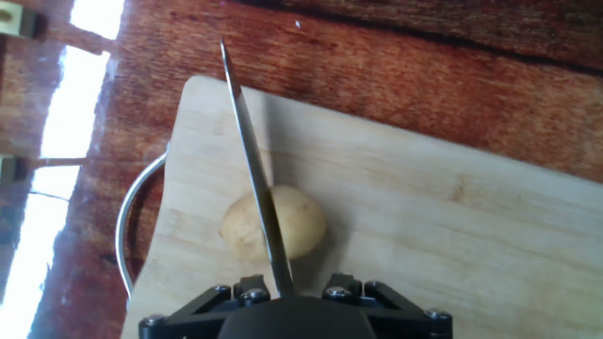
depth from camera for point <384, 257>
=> 30.1 centimeters.
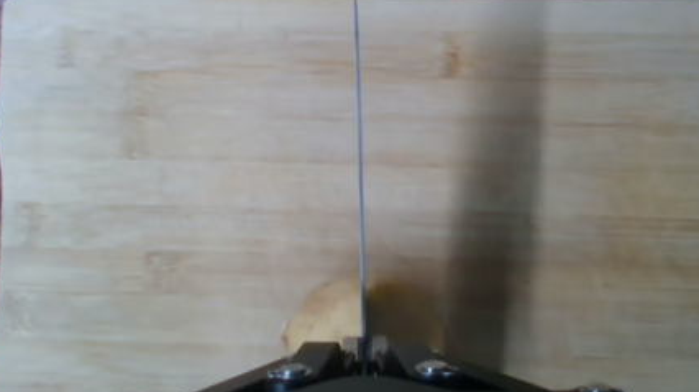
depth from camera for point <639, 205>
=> 31.5 centimeters.
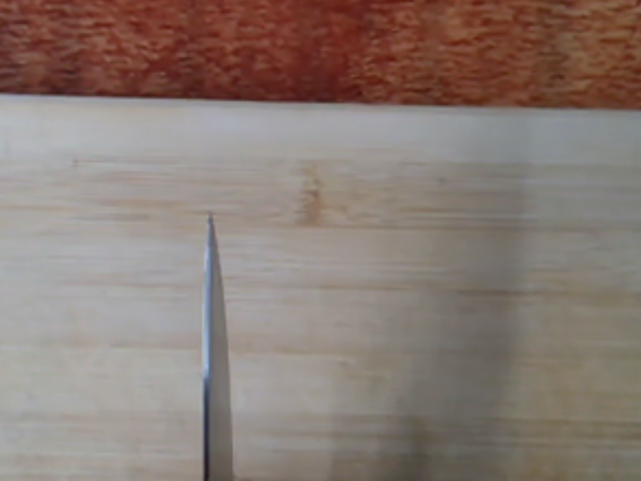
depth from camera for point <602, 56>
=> 33.3 centimeters.
